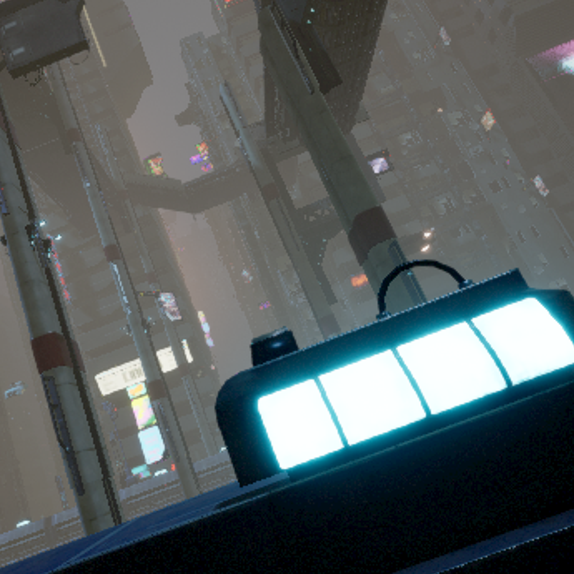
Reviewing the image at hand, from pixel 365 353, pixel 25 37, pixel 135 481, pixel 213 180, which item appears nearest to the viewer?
pixel 365 353

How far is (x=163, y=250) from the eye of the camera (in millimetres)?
57633

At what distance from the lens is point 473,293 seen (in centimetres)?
206

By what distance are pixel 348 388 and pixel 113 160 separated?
5339 cm

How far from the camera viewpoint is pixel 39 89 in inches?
1393

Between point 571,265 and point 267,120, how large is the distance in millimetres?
42021

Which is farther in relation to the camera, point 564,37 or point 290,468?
point 564,37

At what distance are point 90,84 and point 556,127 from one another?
52980mm

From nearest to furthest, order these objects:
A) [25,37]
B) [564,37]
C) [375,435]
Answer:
[375,435] → [25,37] → [564,37]

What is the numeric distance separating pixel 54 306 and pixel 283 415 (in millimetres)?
16033

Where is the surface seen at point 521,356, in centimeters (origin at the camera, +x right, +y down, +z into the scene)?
(76, 24, 194)

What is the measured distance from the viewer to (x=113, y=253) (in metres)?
31.9

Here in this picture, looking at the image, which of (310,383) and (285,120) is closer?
(310,383)

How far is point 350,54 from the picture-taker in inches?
952

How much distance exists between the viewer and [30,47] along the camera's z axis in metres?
19.3

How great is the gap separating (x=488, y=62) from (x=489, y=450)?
7386 cm

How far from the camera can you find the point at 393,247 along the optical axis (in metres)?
15.6

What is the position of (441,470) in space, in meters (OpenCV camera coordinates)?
(0.50, 0.61, 1.89)

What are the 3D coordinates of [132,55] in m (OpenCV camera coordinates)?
(-21.40, -31.78, 70.73)

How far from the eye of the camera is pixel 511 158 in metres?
62.3

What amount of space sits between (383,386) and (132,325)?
3055 centimetres

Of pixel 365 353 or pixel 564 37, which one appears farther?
pixel 564 37

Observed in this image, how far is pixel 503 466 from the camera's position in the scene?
190 centimetres
